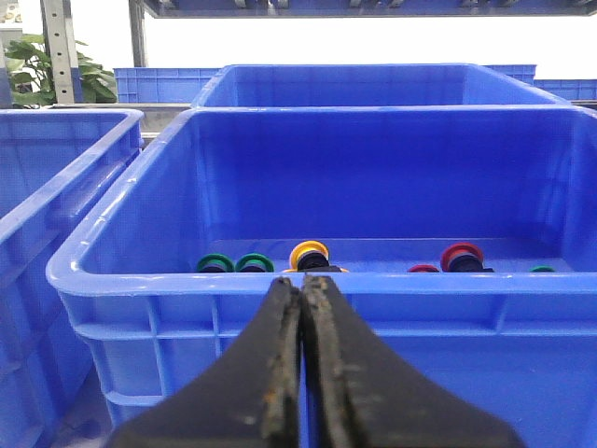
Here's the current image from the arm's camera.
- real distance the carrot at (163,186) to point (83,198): Not in the image
- shallower of point (365,149) and point (34,195): Point (34,195)
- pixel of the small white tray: No small white tray in view
- distance camera to the blue crate at (169,283): 8.2 in
- direct distance point (248,77)–point (565,257): 20.9 in
